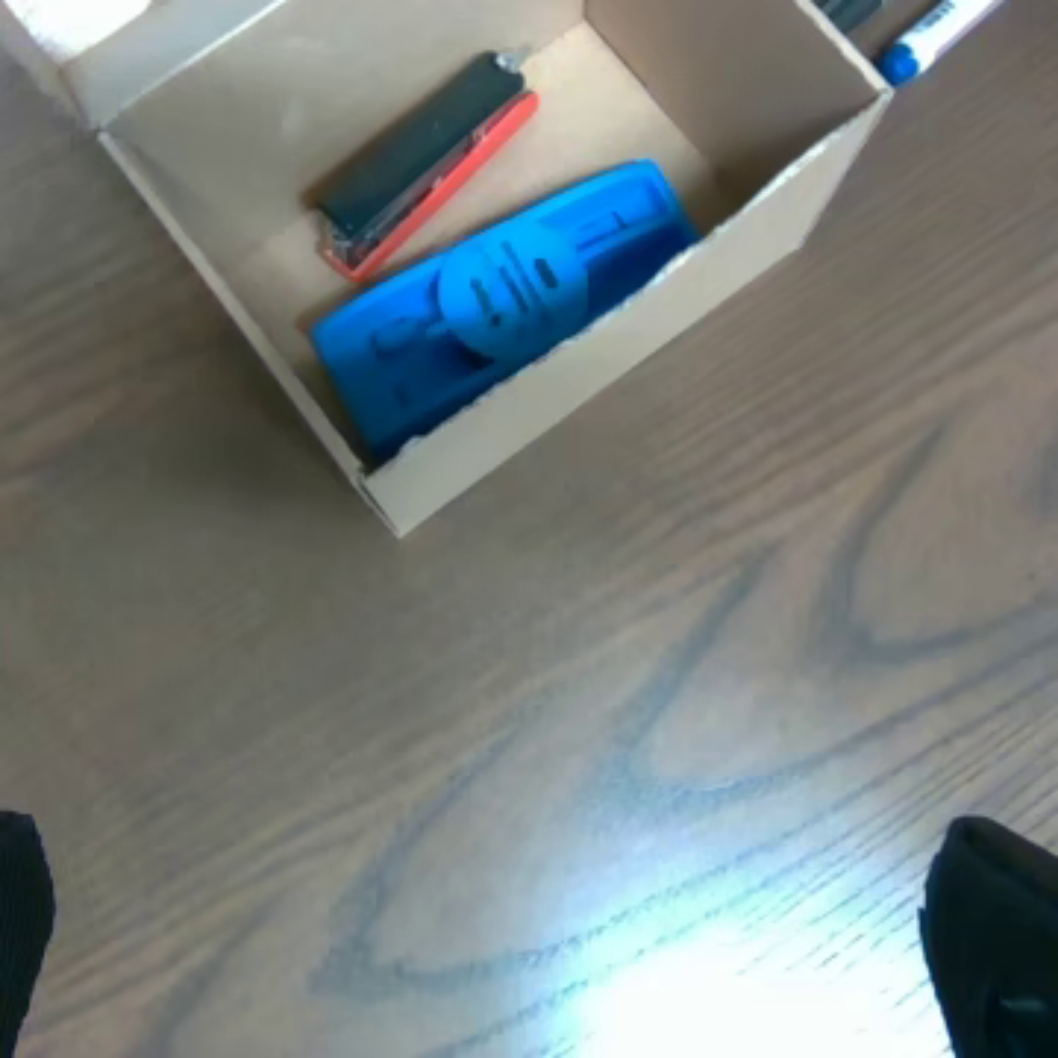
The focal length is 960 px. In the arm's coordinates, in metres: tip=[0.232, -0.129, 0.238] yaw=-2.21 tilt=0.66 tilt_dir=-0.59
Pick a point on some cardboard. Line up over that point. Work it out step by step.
Cardboard: at (230, 92)
Spot straight below the gripper: (498, 767)
Offset right in the image ~ -0.085 m
Offset up in the image ~ 0.210 m
Image right, in the arm's axes = (cos(yaw), sin(yaw)) = (cos(-2.21), sin(-2.21)) = (-0.597, -0.803)
Image up, in the arm's axes = (-sin(yaw), cos(yaw)) = (0.803, -0.597)
Move = offset right * image right + offset up * image up = -0.085 * (-0.597, -0.803) + 0.210 * (0.803, -0.597) = (0.219, -0.057) m
Goal = tip + move = (0.232, -0.129) + (0.219, -0.057) = (0.451, -0.186) m
Length of the move = sqrt(0.219**2 + (-0.057)**2) = 0.226 m
Lined up already (within 0.02 m)? 0.226 >= 0.02, so no
